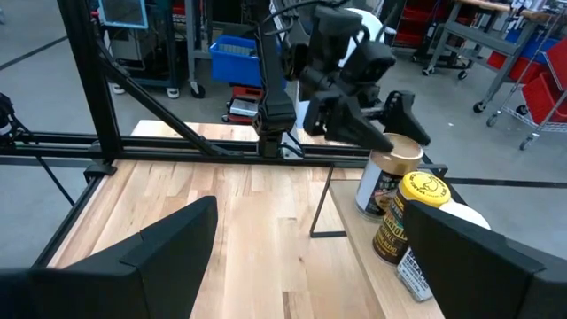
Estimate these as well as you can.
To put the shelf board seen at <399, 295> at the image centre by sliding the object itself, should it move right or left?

Left

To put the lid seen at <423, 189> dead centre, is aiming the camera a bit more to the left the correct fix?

No

